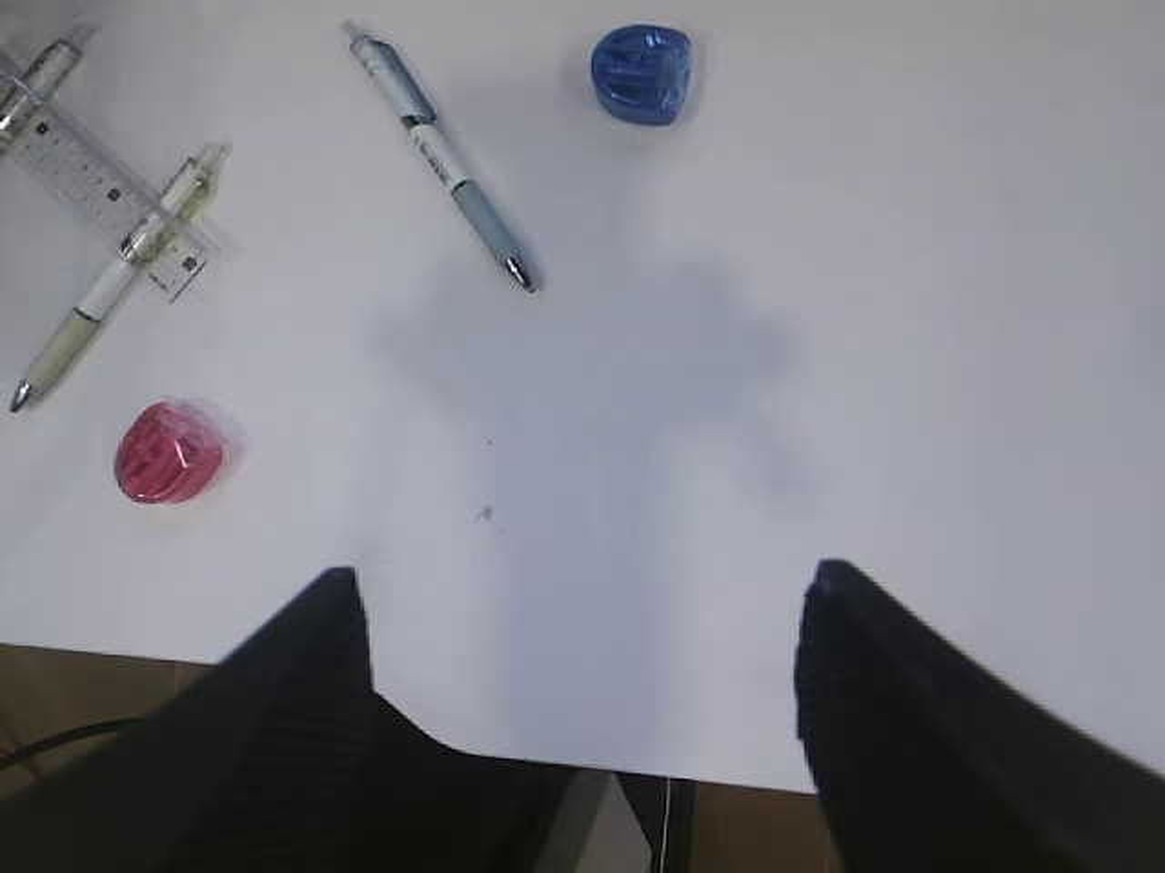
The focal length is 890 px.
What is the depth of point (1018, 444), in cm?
34.9
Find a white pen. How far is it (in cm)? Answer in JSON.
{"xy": [188, 190], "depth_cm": 40.1}
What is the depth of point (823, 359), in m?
0.362
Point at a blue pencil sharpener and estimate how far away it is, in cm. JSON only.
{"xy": [641, 64], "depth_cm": 37.2}
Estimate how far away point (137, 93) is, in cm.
41.8
